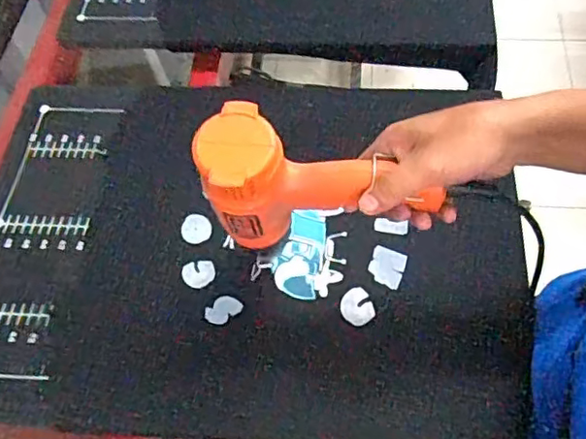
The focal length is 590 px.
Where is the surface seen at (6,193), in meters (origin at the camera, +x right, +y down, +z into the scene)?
(-0.330, -0.034, 0.702)

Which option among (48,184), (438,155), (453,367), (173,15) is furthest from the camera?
(173,15)

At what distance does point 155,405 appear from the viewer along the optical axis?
57.6 cm

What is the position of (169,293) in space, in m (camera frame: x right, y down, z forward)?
(-0.125, 0.073, 0.624)

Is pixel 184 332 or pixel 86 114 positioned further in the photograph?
pixel 86 114

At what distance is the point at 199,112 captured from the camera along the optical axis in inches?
28.71

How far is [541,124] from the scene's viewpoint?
38.9cm

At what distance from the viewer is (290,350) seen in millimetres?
587

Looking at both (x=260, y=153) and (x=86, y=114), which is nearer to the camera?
(x=260, y=153)

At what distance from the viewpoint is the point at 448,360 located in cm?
56.1

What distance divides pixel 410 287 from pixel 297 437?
0.583ft

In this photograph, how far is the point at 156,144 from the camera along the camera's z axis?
711mm

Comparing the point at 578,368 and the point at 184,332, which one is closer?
the point at 578,368

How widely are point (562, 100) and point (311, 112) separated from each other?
1.306 ft

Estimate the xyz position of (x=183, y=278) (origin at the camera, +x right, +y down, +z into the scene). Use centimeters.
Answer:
(-11.2, 5.9, 63.0)

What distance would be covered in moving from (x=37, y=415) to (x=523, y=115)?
511 millimetres

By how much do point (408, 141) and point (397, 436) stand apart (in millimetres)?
285

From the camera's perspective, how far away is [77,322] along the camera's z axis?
2.041 ft

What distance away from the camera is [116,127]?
0.733m

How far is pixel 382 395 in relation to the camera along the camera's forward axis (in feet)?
1.843

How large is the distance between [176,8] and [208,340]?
0.488 m

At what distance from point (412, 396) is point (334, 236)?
0.176 meters

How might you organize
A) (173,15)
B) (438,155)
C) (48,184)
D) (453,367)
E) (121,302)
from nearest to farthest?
(438,155), (453,367), (121,302), (48,184), (173,15)
